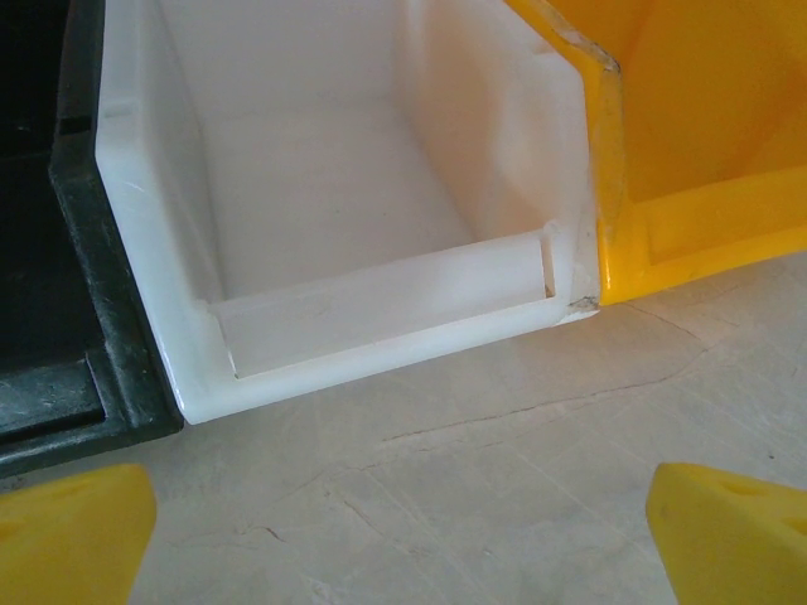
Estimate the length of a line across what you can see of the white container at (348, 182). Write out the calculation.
Actual size ≈ 11.9 cm
Edges: (115, 214), (590, 170)
Apparent size = √((590 − 115)² + (214 − 170)²) = 477 px
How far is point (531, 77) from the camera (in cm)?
13.7
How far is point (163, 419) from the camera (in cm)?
12.3
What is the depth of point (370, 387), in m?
0.163
